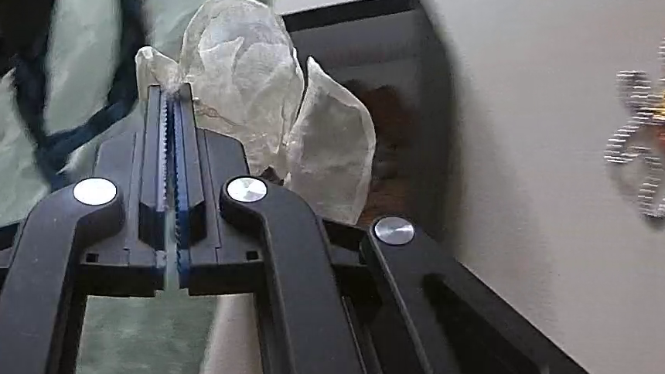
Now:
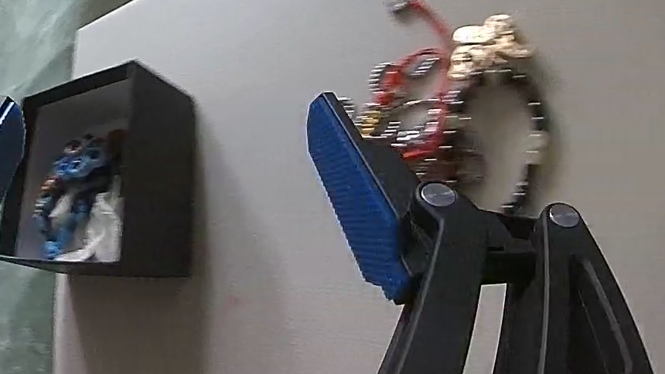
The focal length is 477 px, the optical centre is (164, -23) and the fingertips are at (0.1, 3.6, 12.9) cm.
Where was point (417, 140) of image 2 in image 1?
out of view
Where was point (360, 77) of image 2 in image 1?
[651, 47]
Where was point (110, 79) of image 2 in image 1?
[378, 11]
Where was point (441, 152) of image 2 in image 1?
out of view
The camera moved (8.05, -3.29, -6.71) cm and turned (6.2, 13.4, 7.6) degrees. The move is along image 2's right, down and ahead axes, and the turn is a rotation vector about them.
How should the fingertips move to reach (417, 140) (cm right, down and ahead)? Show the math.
In image 1: out of view, so can't triangulate
Depth ~ 18.8 cm
Right of the camera ~ 11.7 cm
Down from the camera ~ 7.5 cm
Offset = (right, down, depth) - fingertips = (11.7, 7.5, 18.8) - (0.1, 3.6, 12.9) = (11.6, 3.9, 5.9) cm
Would closing now pinch that exact spot? no
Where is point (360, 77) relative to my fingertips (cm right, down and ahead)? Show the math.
In image 1: (651, 47)
Lens distortion: too large to triangulate
Depth ~ 23.2 cm
Right of the camera ~ 10.4 cm
Down from the camera ~ 5.3 cm
Offset = (right, down, depth) - fingertips = (10.4, 5.3, 23.2) - (0.1, 3.6, 12.9) = (10.3, 1.7, 10.3) cm
Would closing now pinch that exact spot? no
